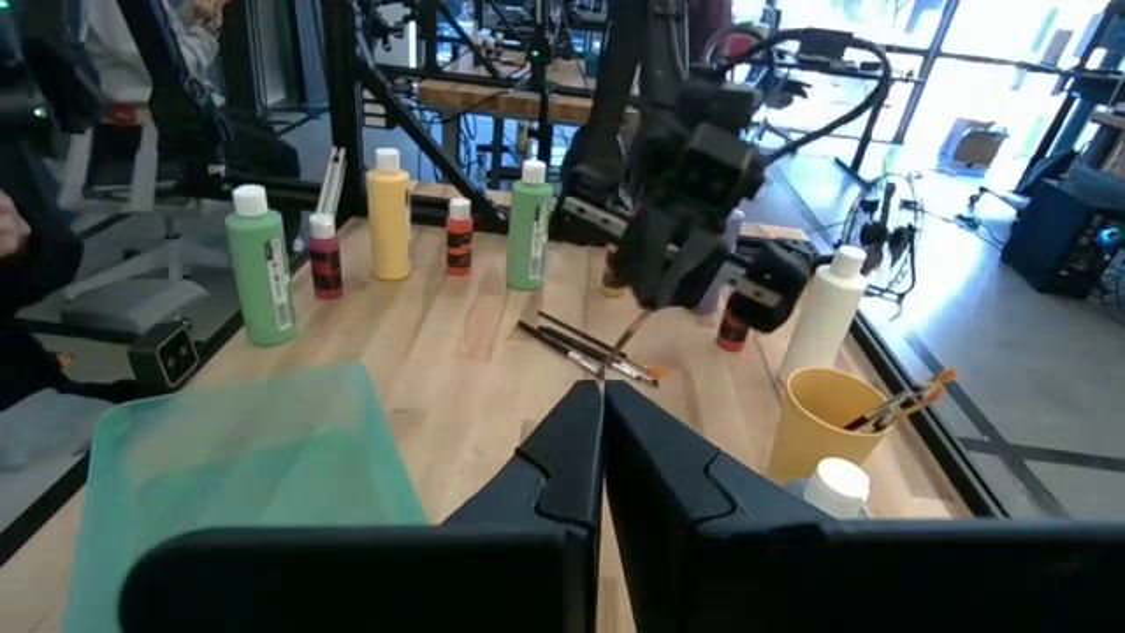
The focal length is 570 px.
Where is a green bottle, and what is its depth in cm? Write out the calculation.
Position in the image: (255, 234)
Edge pixels: (247, 185), (274, 344)
Size in pixels = √((274 − 247)² + (344 − 185)²) = 161 px
Physical size ≈ 16.3 cm
Distance = focal length × physical size / size in pixels = 570 × 16.3 / 161 = 57.7 cm
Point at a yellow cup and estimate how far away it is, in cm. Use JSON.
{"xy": [830, 396], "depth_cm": 47.7}
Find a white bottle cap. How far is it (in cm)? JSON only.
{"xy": [837, 491], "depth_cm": 28.3}
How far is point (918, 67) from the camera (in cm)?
407.8
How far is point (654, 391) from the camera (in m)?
0.599
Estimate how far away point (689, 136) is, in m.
0.392
